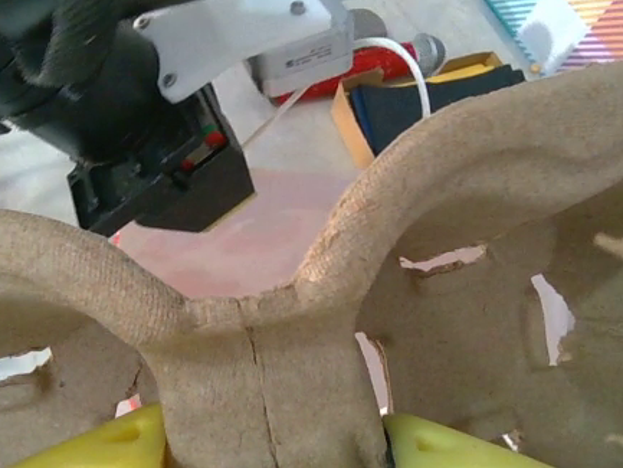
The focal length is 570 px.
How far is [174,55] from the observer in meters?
0.213

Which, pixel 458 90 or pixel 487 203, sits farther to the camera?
pixel 458 90

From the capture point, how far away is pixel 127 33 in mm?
196

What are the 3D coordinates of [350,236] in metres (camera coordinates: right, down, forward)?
(0.005, 0.000, 0.073)

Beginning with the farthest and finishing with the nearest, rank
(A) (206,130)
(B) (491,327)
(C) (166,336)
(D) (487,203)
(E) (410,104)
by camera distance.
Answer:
1. (E) (410,104)
2. (A) (206,130)
3. (B) (491,327)
4. (D) (487,203)
5. (C) (166,336)

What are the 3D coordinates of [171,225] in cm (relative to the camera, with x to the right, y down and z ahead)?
(-6.5, -0.4, 25.8)

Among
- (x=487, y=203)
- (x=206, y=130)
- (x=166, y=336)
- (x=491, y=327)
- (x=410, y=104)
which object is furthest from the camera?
(x=410, y=104)

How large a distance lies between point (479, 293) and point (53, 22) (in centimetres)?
11.9

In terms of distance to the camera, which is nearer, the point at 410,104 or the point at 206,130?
the point at 206,130

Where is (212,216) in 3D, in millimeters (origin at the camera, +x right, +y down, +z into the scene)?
(-48, -8, 270)

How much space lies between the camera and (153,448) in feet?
0.242

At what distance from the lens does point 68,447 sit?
72 mm

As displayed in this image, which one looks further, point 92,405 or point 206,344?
point 92,405

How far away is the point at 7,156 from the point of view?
0.588 m

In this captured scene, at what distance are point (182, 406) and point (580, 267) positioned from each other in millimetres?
101

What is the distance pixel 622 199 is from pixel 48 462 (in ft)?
0.384

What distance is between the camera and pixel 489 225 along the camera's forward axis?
106mm

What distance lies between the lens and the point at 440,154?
0.254ft

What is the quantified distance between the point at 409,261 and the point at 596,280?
1.92 inches

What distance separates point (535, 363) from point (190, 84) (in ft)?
0.509

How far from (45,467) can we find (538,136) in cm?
8.0

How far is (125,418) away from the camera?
3.12 inches

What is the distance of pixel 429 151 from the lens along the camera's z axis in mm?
77
